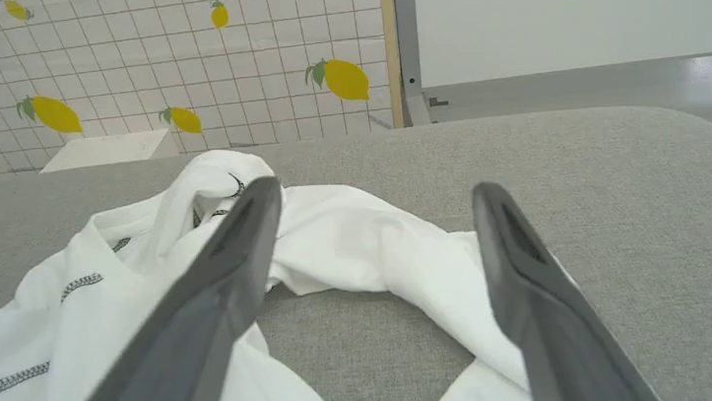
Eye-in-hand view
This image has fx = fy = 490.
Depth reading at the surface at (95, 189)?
Approximately 418 millimetres.
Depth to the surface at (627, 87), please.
1136 millimetres.
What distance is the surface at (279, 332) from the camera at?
Approximately 272 millimetres.
